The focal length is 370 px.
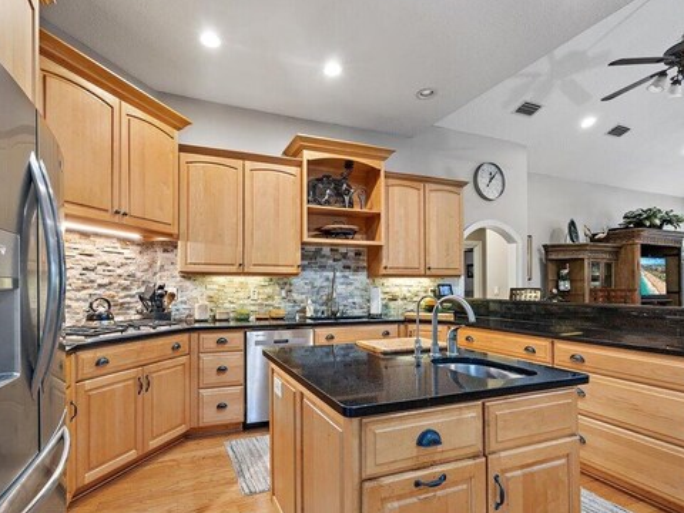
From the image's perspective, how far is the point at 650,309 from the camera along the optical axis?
2.75 meters

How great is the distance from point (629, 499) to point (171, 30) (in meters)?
4.21

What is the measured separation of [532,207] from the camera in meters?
7.01

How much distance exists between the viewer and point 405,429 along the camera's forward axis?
3.71 feet

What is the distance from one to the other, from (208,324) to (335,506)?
2.33 meters

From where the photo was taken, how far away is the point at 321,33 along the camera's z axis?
280 centimetres

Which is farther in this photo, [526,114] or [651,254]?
[651,254]

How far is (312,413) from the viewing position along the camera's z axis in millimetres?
1336

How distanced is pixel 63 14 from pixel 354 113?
8.70 feet

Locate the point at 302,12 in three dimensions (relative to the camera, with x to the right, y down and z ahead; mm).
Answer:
(-283, -1644, 2570)

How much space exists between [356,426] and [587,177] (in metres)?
8.10

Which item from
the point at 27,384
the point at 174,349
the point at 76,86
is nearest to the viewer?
the point at 27,384

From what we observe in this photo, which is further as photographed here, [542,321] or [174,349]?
[542,321]

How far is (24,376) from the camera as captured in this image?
88 cm

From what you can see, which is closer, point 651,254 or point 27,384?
point 27,384

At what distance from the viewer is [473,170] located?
17.4 feet

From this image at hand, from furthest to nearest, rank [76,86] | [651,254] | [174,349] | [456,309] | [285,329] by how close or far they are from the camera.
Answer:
[651,254], [456,309], [285,329], [174,349], [76,86]

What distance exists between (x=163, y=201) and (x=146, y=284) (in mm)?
803

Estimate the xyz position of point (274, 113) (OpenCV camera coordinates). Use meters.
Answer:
(-0.76, -1.55, 4.06)

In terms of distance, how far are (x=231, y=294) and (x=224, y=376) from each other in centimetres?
94

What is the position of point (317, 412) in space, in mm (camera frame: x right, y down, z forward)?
(-95, 559, 1297)

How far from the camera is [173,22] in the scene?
2.55 metres

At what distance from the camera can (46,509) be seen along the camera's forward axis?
99 centimetres
